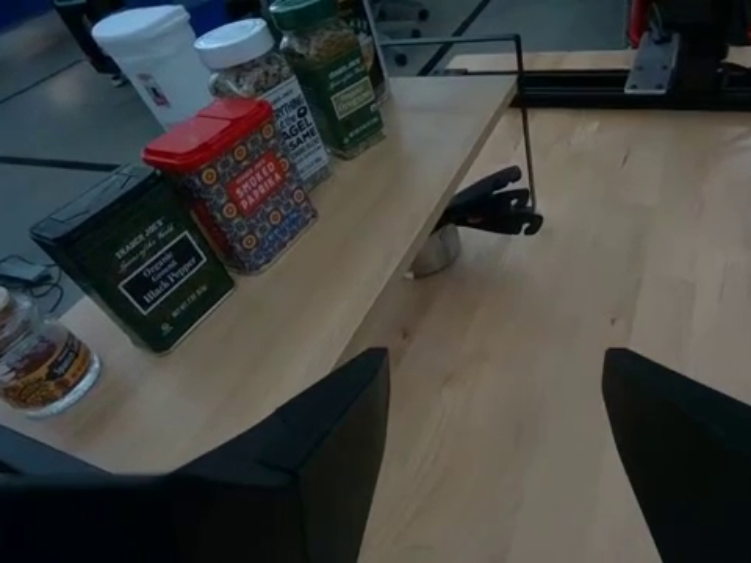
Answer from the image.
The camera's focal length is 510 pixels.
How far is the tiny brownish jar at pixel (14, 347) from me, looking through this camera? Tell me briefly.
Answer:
Roughly 235mm from the viewpoint.
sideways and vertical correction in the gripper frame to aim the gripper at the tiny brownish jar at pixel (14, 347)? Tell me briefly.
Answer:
It's 216mm left and 52mm down.
